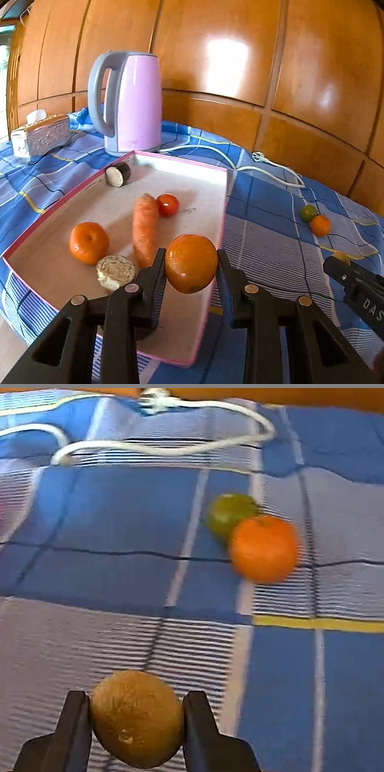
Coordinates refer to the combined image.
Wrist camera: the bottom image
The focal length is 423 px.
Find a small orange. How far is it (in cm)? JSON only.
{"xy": [263, 548], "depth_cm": 21.3}
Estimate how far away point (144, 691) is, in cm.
11.2
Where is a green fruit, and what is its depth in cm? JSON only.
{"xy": [231, 515], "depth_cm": 24.3}
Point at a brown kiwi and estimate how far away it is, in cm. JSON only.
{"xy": [137, 727], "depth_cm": 10.7}
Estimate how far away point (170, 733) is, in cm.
10.8
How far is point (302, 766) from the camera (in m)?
0.144
